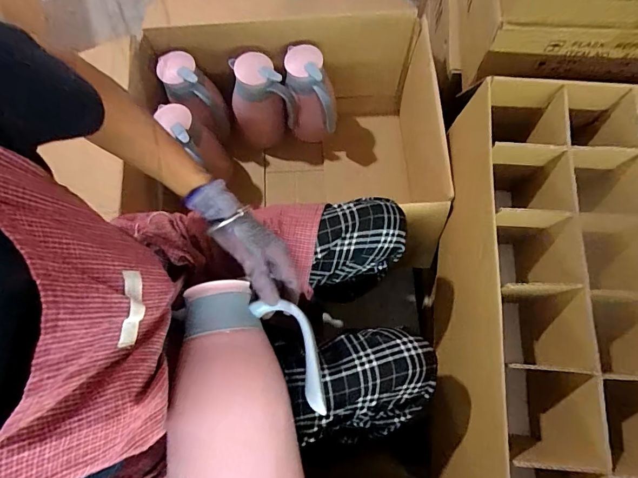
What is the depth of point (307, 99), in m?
0.911
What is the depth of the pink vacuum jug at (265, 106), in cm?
94.9
